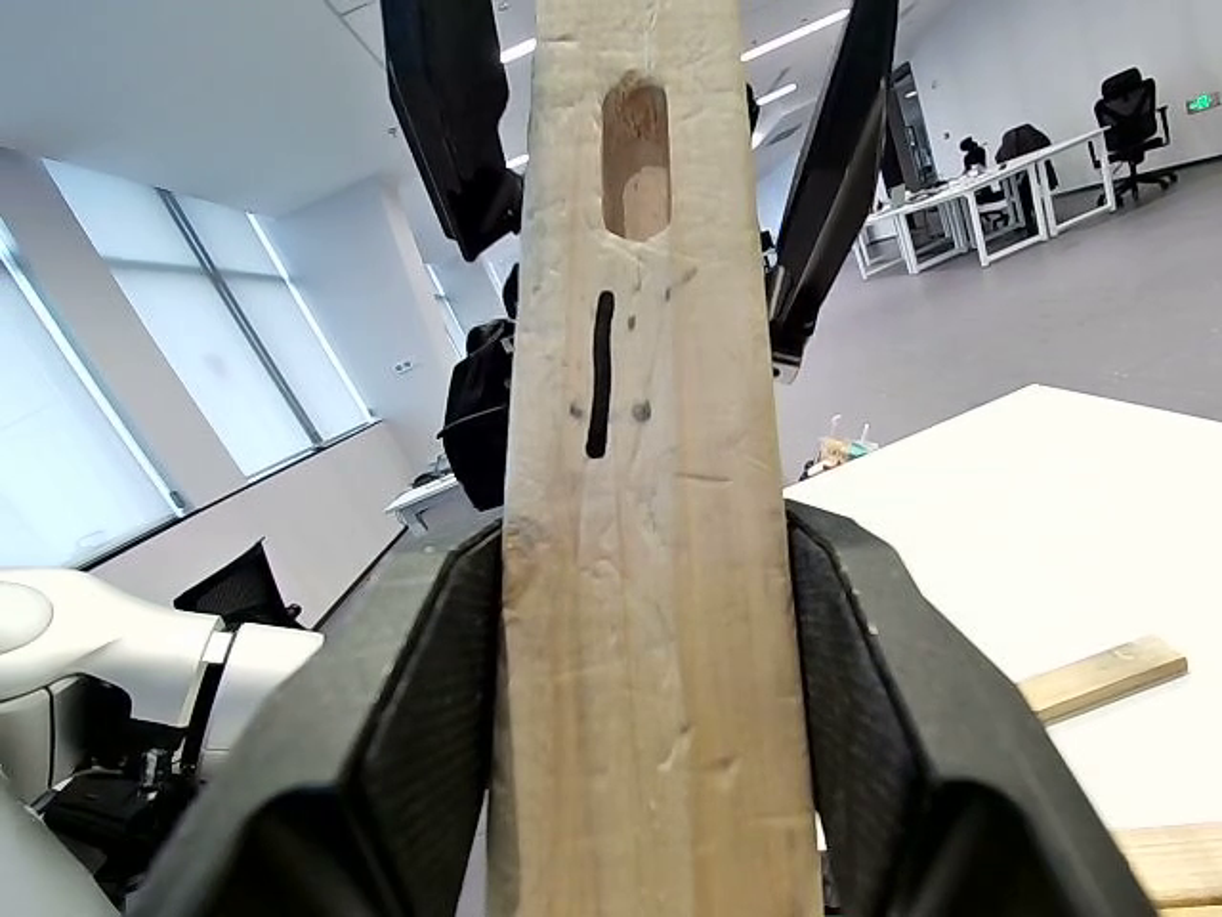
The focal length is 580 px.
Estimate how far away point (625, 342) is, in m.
0.086
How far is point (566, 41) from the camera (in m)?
0.097
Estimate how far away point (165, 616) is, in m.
0.280
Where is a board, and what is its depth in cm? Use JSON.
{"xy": [652, 782], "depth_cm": 7.3}
